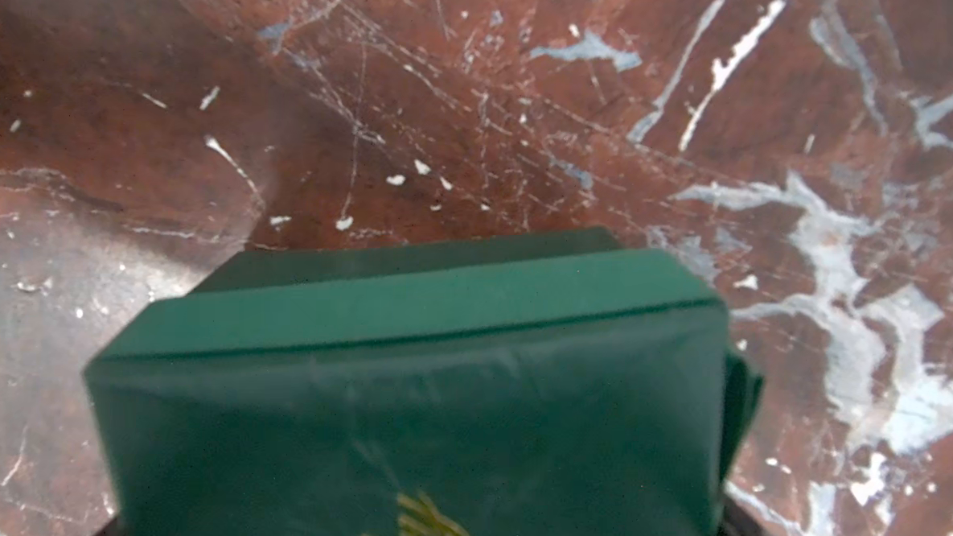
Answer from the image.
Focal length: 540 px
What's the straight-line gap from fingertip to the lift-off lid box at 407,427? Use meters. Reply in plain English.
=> The gap between the jaw tips and the lift-off lid box at 407,427 is about 0.034 meters.
